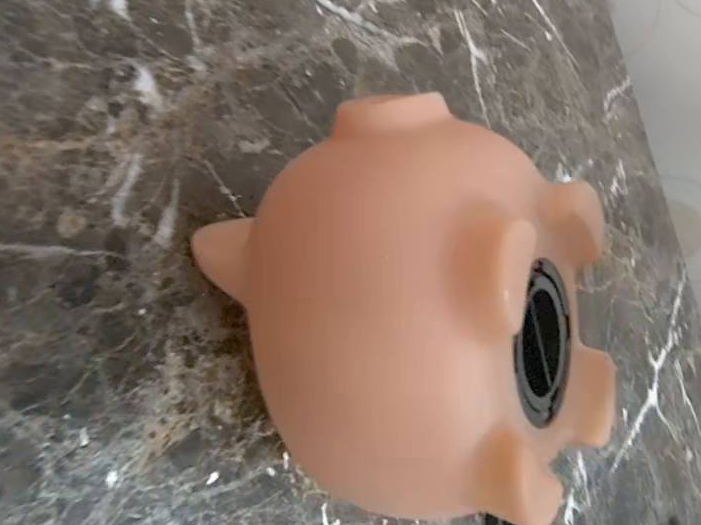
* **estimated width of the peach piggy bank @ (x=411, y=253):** 11.4 centimetres.
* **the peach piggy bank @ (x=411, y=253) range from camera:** 16.4 centimetres.
